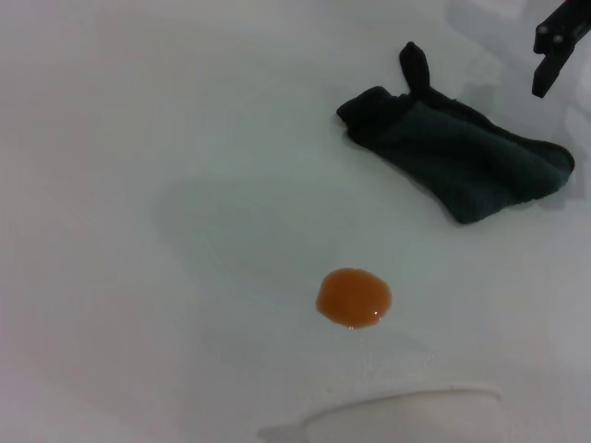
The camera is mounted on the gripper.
How far is the point at (410, 19) from me, looking through this camera? Reply in plain English. -> 17.2 inches.
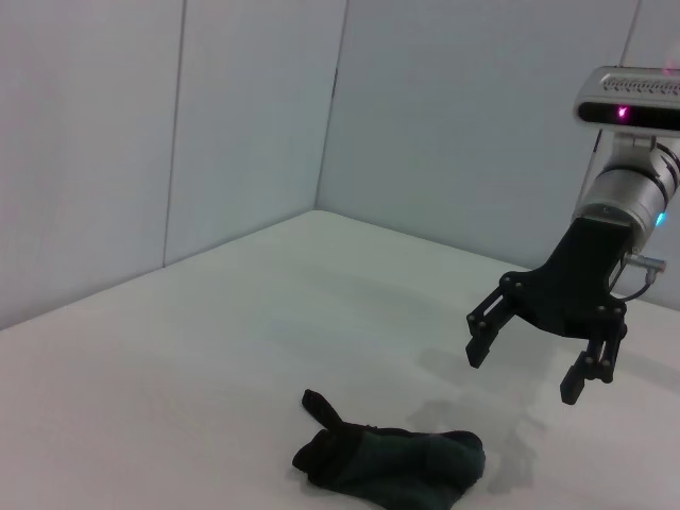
How far is the point at (180, 308) from me, looking through this camera? Reply in plain English. -> 25.2 inches.
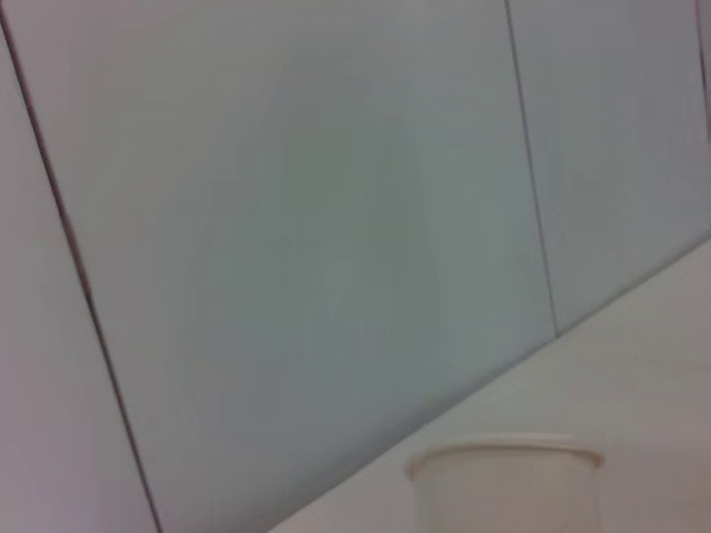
How far is the point at (231, 123) from me, looking through this camera? Reply in plain English. -> 16.8 inches.
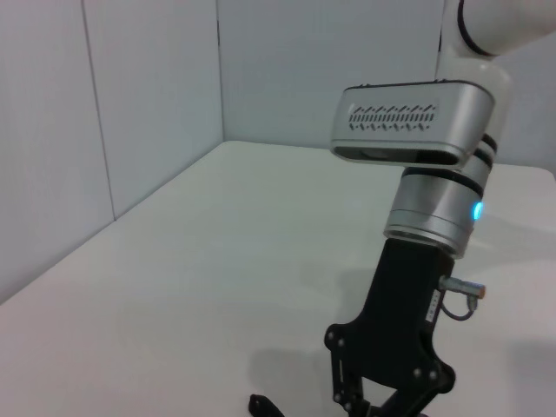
How far is the point at (425, 319) from me, looking through this camera? Reply in plain English. -> 13.0 inches.
